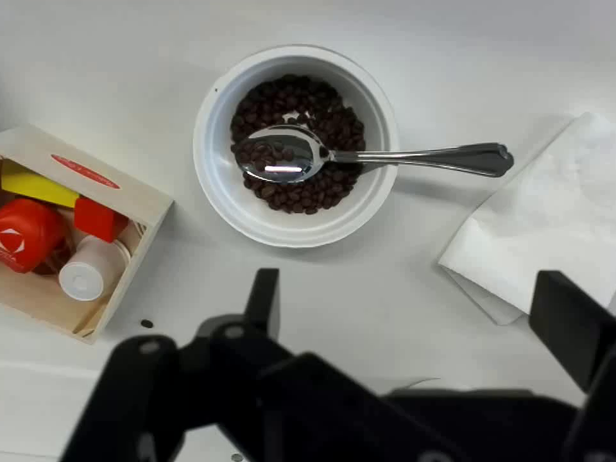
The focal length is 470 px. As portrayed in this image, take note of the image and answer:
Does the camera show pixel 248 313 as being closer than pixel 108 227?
Yes

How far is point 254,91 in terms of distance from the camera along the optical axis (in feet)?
1.258

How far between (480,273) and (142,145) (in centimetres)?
32.5

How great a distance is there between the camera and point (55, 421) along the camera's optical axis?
0.519 meters

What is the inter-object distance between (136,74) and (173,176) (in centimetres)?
8.7

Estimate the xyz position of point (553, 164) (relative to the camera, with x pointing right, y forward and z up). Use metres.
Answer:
(0.217, 0.413, 0.059)

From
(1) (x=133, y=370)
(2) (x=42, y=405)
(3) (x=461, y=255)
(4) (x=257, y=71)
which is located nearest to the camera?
(1) (x=133, y=370)

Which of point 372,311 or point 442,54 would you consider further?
point 372,311

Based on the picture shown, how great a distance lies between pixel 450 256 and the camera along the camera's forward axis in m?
0.438

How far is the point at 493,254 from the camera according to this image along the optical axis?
0.435 meters

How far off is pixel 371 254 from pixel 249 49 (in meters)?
0.211

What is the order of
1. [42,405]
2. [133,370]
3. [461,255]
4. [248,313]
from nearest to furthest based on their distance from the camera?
[133,370], [248,313], [461,255], [42,405]

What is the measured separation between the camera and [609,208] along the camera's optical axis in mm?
426

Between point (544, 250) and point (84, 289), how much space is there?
0.410 m

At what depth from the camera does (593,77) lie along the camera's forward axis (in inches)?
15.36

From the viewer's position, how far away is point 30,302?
404mm

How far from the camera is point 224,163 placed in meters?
0.403

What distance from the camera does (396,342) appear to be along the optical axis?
1.601ft

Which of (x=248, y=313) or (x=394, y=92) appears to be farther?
(x=394, y=92)

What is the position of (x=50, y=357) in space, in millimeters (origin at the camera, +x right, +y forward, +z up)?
(-263, 485, -129)

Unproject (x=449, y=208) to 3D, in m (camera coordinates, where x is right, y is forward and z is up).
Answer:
(0.130, 0.432, 0.020)

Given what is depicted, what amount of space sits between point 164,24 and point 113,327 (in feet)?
0.953
